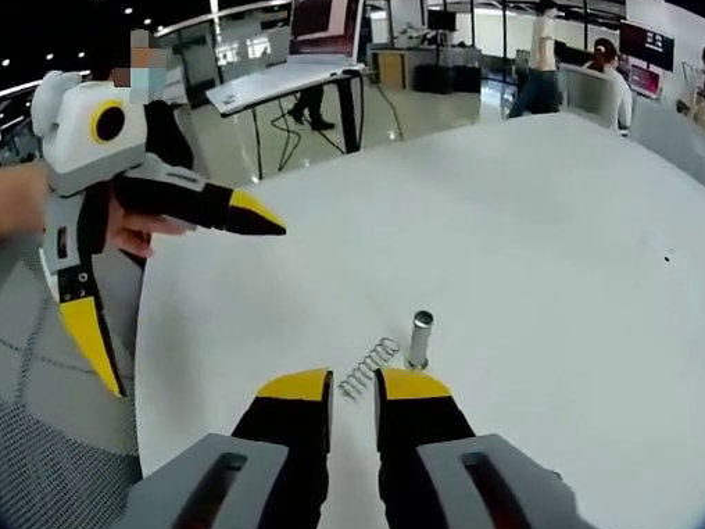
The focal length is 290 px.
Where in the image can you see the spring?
(369,364)

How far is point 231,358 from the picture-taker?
21.6 centimetres

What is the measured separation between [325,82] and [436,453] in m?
0.505

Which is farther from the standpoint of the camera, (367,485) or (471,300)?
(471,300)

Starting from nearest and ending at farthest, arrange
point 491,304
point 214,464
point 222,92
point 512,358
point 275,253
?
point 214,464 < point 512,358 < point 491,304 < point 275,253 < point 222,92

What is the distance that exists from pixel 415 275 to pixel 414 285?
0.012 m

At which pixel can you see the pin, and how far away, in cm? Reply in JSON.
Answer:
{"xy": [418, 340], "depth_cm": 17.0}

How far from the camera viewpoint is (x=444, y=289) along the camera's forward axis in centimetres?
25.0

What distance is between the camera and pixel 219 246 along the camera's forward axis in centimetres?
33.2

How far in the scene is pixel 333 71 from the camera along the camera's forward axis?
410mm

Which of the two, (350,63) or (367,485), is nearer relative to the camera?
(367,485)

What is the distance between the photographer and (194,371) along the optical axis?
208 mm

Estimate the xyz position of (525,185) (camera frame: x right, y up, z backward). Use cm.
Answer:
(25.6, 11.2, -37.0)

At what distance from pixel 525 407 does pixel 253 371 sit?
200 mm

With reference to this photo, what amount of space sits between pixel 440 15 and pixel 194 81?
4001mm

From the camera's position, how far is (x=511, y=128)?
56.7 centimetres

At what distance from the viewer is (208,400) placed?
0.618 ft

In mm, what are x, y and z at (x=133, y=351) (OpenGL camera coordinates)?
(-223, -95, -234)

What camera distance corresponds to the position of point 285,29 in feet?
11.935
